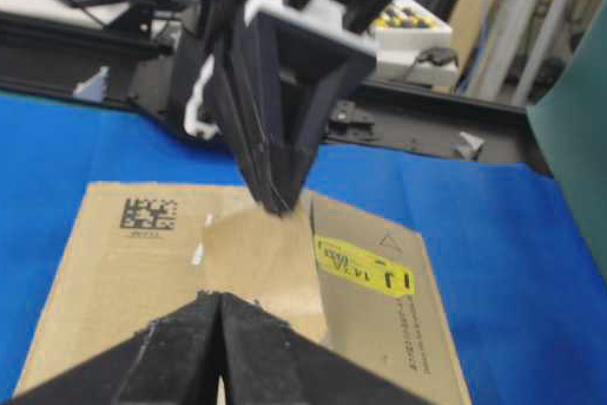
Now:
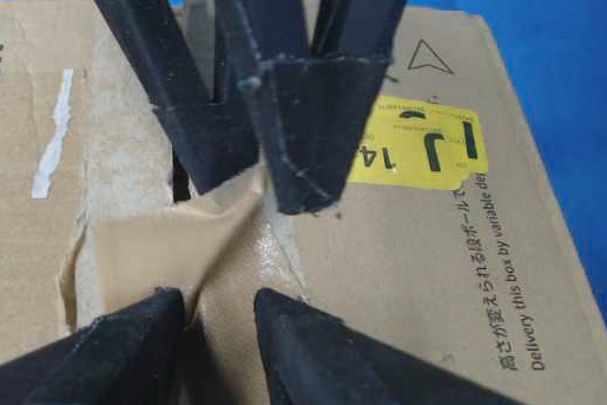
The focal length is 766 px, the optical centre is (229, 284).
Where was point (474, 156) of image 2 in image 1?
[408, 287]
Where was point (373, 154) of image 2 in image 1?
[360, 272]
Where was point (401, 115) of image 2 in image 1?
[375, 261]
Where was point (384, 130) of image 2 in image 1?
[366, 264]
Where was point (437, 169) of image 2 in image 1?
[389, 287]
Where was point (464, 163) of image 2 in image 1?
[403, 289]
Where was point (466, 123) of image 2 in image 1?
[405, 274]
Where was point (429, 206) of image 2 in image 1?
[383, 300]
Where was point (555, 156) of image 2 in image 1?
[473, 342]
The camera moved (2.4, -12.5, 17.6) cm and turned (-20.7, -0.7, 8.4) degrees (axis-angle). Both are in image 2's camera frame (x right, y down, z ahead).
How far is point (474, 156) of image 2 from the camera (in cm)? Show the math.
Same point in image 1: (408, 287)
Lens distortion: small
Without the rotation = (408, 287) rotated by (20.7, 0.7, -8.4) degrees = (409, -32)
Parallax in y = -32 − 156 = -188 px
Pixels from centre = -32 − 284 = -316 px
Depth = (focal length × move down − pixels from centre × move ahead) ÷ parallax = (766 × (-12.5) − (-316) × 17.6) ÷ (-188) = (-9575 − (-5561.6)) ÷ (-188) = -4013.4 ÷ (-188) = 21.3 cm
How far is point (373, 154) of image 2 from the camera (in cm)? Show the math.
Same point in image 1: (360, 272)
Lens distortion: small
Without the rotation = (360, 272) rotated by (20.7, 0.7, -8.4) degrees = (356, -41)
Parallax in y = -41 − 154 = -195 px
Pixels from centre = -41 − 284 = -325 px
Depth = (focal length × move down − pixels from centre × move ahead) ÷ parallax = (766 × (-12.5) − (-325) × 17.6) ÷ (-195) = (-9575 − (-5720)) ÷ (-195) = -3855 ÷ (-195) = 19.8 cm
